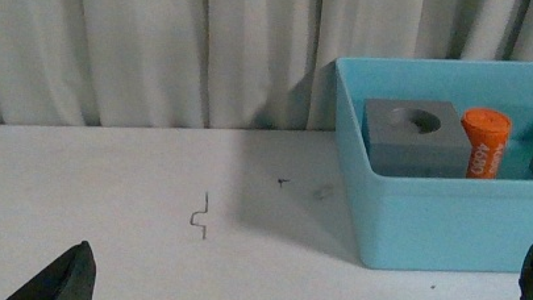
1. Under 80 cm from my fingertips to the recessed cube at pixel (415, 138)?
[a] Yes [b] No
a
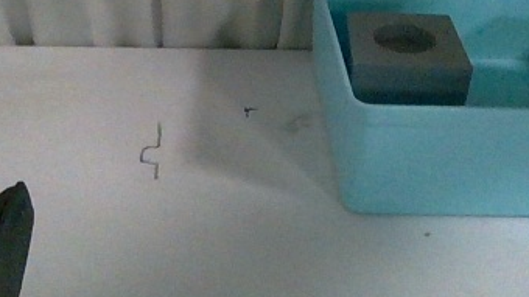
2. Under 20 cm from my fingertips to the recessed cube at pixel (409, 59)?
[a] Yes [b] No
b
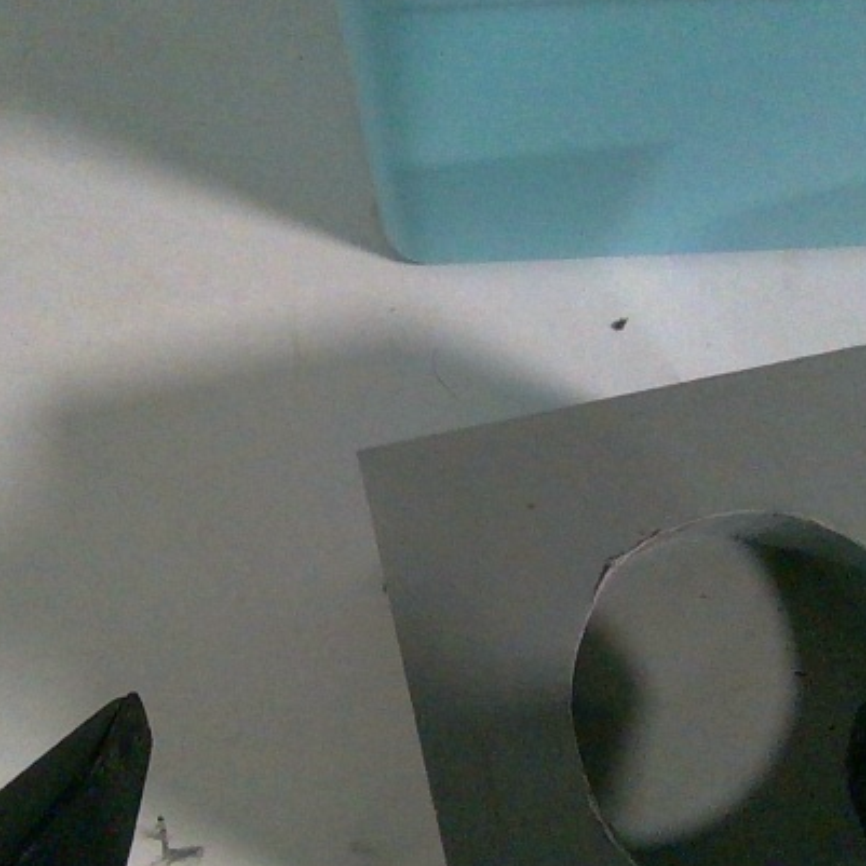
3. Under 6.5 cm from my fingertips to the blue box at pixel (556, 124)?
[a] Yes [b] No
b
